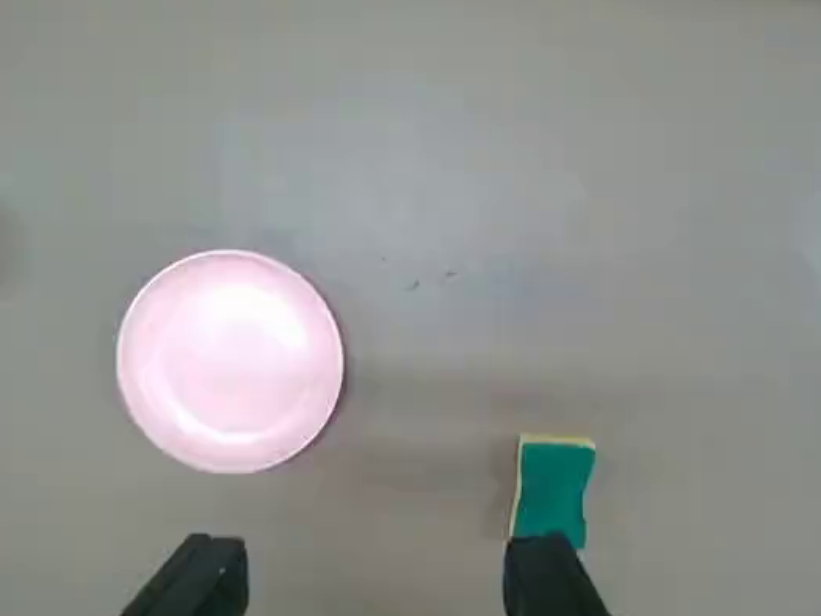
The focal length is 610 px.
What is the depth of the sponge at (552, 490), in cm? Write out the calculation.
Physical size ≈ 6.6 cm
Edges: (515, 486), (587, 495)
Size in the image = √((587 - 515)² + (495 - 486)²) = 73 px
Depth = focal length · physical size / size in the image = 610 · 6.6 / 73 = 55.2 cm
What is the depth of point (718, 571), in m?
0.59
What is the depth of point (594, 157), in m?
0.54
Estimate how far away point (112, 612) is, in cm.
58.5
